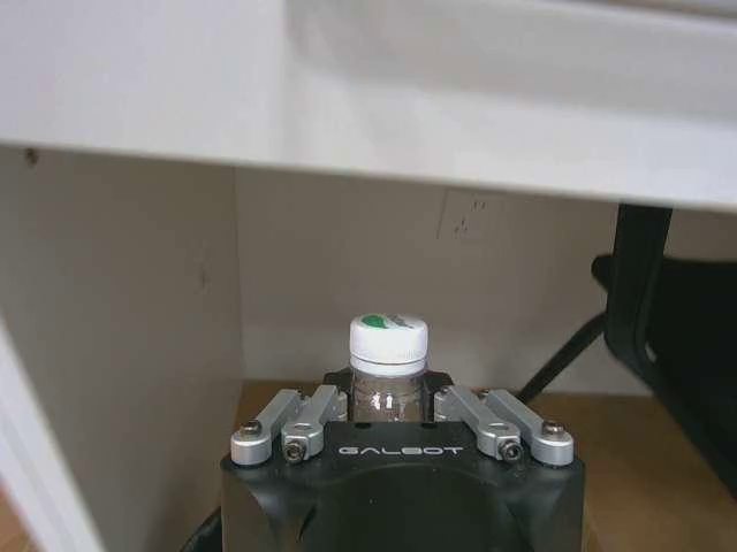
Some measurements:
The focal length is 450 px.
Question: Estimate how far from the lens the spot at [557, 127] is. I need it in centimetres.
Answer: 13.0 centimetres

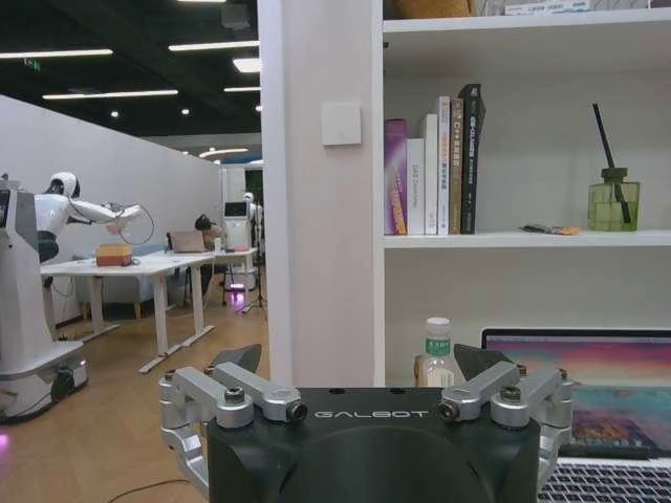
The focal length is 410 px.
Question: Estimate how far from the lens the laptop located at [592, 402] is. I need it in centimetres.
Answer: 61.3 centimetres

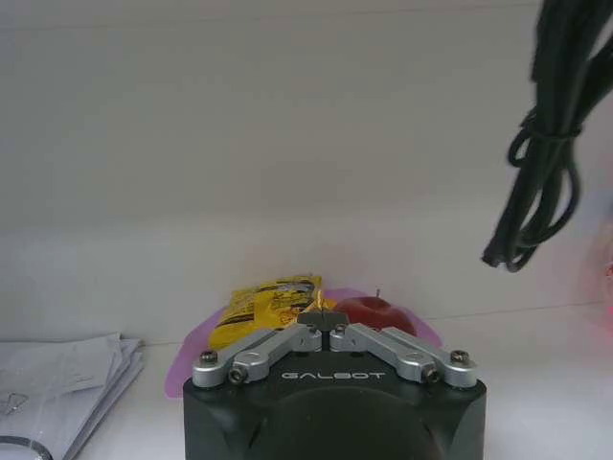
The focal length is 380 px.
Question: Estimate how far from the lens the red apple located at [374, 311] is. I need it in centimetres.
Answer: 29.9 centimetres

